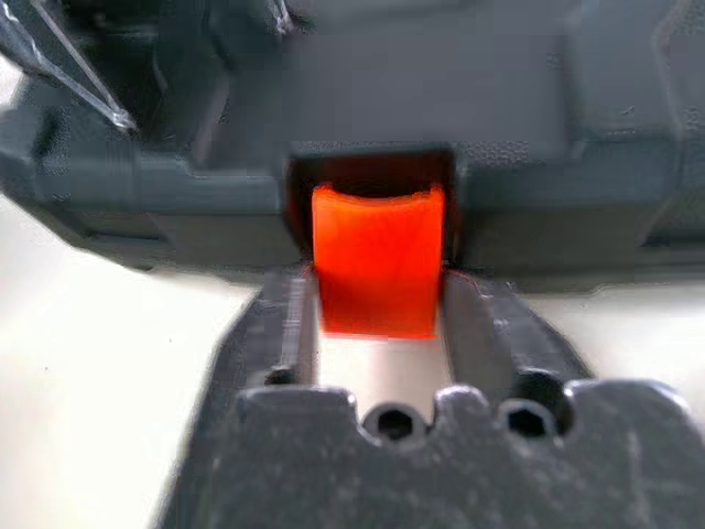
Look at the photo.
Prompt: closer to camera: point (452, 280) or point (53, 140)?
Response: point (452, 280)

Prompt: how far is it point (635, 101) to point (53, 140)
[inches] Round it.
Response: 6

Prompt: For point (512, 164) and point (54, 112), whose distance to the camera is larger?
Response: point (54, 112)

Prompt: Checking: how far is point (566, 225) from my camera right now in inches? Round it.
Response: 4

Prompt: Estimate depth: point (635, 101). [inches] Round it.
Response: 3

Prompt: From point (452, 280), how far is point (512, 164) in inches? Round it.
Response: 1

